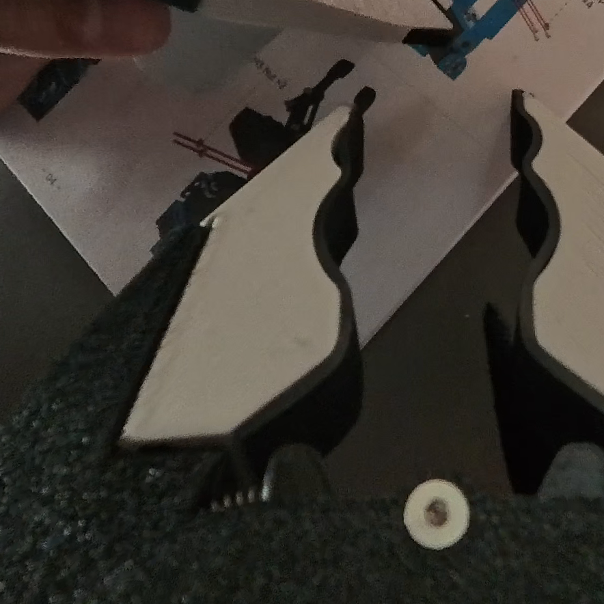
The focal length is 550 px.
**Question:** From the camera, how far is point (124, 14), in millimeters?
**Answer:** 114 millimeters

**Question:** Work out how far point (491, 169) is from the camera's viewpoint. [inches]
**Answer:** 5.5 inches

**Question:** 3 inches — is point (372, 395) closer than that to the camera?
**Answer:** no

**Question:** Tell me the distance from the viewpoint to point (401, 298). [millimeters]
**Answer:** 148 millimeters

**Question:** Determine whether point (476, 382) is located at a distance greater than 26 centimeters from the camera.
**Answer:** no

